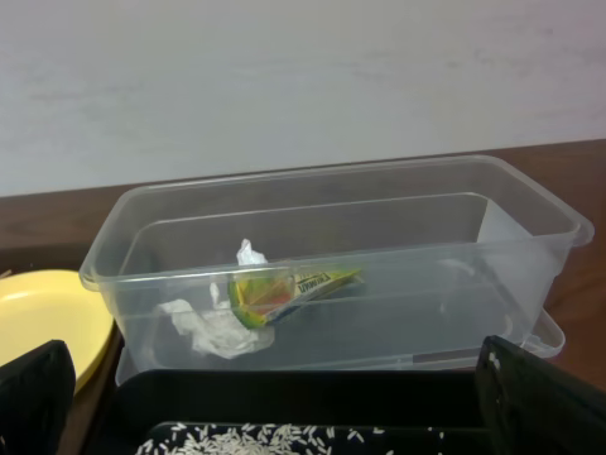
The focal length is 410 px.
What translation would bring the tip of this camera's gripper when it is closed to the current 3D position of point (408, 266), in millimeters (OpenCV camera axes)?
(74, -10, 168)

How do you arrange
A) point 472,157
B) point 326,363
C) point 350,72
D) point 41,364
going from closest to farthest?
point 41,364 < point 326,363 < point 472,157 < point 350,72

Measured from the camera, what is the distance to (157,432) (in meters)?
0.259

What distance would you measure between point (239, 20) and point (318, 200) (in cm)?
29.6

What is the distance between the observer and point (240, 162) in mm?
611

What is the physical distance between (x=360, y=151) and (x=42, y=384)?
58.1cm

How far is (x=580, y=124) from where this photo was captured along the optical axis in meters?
0.646

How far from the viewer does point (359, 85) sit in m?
0.574

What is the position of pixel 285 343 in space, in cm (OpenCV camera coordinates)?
(-1.2, 8.0, 28.5)

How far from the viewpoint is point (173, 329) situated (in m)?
0.270

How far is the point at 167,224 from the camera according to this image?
349 mm

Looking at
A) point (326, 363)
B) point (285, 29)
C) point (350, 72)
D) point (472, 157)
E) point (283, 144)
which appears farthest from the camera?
point (283, 144)

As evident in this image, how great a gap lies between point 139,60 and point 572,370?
560 mm

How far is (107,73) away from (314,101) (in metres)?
0.284

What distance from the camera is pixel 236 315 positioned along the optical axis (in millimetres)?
268

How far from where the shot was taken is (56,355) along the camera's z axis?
8.7cm

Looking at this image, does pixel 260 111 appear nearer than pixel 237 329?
No

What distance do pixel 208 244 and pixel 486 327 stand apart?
0.231m

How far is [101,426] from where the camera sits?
0.228 m

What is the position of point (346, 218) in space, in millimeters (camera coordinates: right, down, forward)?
(39, -9, 380)

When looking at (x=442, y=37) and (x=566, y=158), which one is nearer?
(x=442, y=37)

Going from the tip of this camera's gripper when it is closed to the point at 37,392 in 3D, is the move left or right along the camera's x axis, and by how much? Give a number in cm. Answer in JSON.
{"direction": "left", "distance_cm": 4.6}

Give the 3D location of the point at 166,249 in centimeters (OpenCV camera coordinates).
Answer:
(-12.2, 2.0, 35.5)

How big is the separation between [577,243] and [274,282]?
0.595 feet

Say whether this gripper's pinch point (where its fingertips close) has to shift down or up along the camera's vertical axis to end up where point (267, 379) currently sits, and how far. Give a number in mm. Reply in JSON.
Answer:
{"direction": "down", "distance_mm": 60}

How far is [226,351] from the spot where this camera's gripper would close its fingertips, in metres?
0.204

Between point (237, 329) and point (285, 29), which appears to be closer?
point (237, 329)
